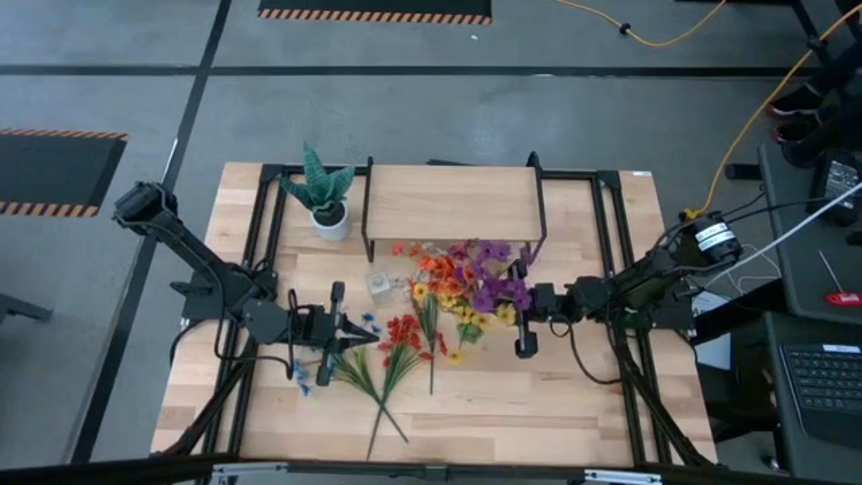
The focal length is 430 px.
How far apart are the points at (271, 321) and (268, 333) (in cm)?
1.9
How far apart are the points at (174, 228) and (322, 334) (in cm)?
30.3
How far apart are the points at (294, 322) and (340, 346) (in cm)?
9.0
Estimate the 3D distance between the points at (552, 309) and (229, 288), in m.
0.561
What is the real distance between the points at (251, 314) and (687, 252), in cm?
72.9
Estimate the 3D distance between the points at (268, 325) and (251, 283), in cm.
11.7
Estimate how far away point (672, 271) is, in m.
0.699
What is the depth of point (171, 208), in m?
0.741
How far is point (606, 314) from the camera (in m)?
0.834
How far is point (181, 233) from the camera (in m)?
0.711
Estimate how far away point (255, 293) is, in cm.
74.5
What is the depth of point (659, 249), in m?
0.714
